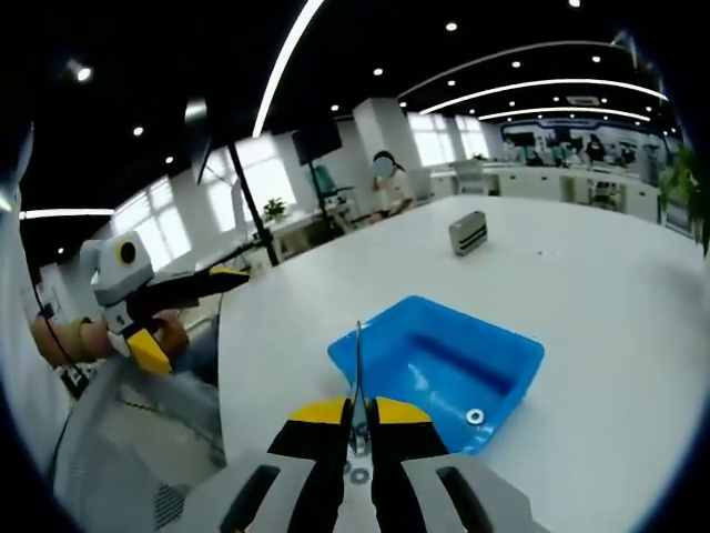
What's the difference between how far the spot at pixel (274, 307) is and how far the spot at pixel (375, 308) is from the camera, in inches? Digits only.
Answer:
4.4
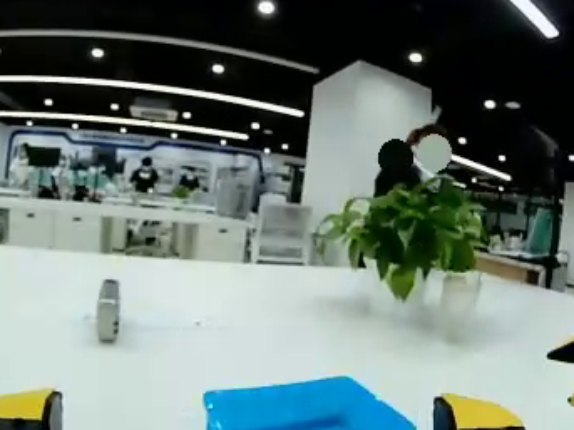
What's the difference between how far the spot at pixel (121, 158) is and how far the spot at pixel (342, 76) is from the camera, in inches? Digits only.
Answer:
56.1
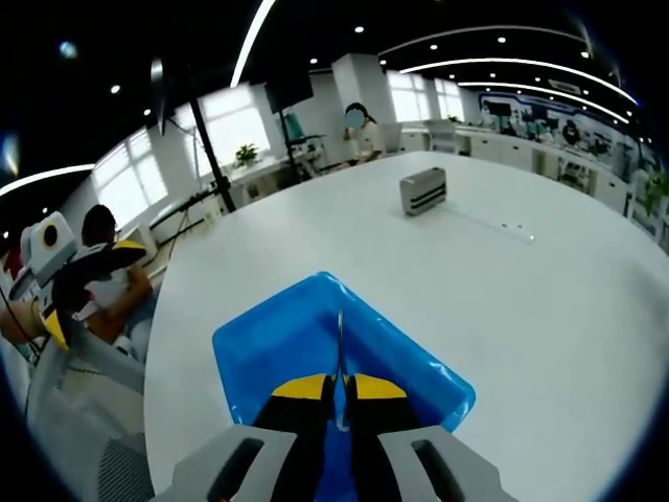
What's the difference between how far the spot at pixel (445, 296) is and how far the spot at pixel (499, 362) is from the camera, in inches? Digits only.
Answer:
3.0
